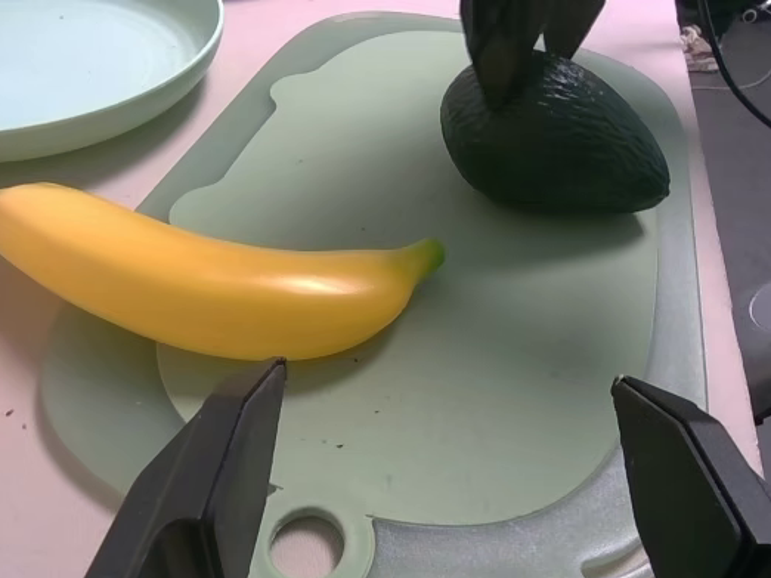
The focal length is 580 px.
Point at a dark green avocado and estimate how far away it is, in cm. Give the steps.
Pixel: (567, 147)
Edge pixels: (443, 132), (649, 132)
Span in pixels = 649 − 443 = 206 px
Real span ≈ 7.9 cm
Distance from the camera = focal length × real span ÷ span in pixels = 580 × 7.9 ÷ 206 = 22.2 cm
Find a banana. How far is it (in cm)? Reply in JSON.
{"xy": [192, 291], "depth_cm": 16.6}
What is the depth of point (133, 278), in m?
0.167
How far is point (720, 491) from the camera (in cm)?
8.5
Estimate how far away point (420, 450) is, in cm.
17.0
